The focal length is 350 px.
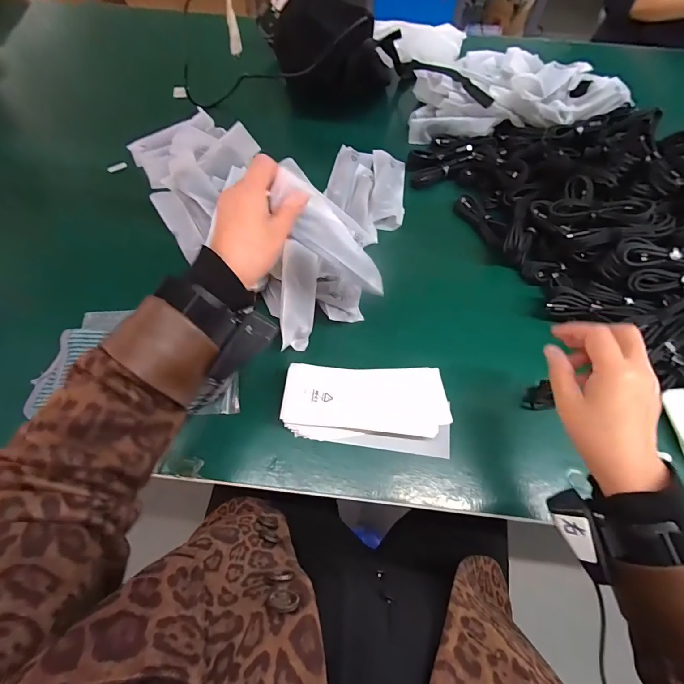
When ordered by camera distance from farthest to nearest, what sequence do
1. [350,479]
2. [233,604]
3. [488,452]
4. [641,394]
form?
1. [488,452]
2. [350,479]
3. [641,394]
4. [233,604]

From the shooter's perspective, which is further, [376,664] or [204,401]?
[204,401]

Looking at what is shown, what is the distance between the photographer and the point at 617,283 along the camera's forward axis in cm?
46.5

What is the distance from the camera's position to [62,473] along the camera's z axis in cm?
23.3

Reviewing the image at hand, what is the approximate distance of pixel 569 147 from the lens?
22.91 inches

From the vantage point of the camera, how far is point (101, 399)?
10.02 inches

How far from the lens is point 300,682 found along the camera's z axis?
0.169 metres

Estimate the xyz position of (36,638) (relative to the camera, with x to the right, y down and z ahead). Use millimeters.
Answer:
(-146, 142, 170)

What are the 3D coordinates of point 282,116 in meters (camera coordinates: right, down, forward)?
(-0.129, -0.489, 0.769)

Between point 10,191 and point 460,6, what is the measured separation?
210.1 cm

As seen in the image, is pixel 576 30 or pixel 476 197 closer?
pixel 476 197

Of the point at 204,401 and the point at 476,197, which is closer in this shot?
the point at 204,401

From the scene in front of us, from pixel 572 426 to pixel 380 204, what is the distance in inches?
16.03

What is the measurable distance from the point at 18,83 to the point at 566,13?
2230 mm

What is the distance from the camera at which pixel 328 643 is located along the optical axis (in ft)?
0.657

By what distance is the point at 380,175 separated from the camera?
1.893 feet

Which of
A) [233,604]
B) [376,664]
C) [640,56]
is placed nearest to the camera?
[376,664]

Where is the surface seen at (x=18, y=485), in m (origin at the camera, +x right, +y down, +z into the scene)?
(-0.205, 0.091, 0.224)

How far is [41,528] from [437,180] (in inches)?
25.44

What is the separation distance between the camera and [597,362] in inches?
11.33

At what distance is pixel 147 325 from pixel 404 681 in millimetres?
284

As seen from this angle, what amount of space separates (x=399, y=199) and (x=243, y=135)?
0.867 ft

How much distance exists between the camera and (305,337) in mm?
461
